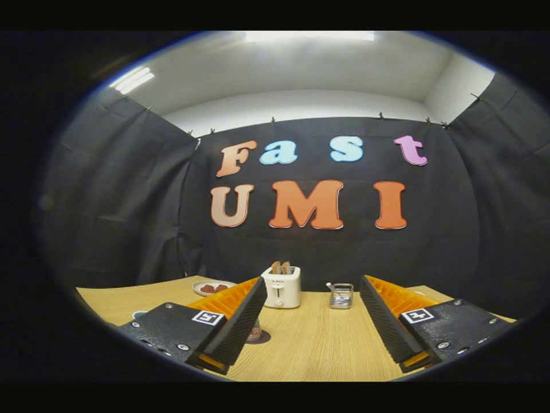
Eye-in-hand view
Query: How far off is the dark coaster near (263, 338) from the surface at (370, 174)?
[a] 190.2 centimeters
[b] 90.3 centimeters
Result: [b] 90.3 centimeters
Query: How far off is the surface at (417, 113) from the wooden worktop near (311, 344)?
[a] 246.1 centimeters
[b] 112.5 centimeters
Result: [a] 246.1 centimeters
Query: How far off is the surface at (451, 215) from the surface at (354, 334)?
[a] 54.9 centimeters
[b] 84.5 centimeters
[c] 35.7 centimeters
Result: [b] 84.5 centimeters
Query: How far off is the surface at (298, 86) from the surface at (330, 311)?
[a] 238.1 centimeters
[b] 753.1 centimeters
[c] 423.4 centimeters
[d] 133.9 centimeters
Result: [a] 238.1 centimeters
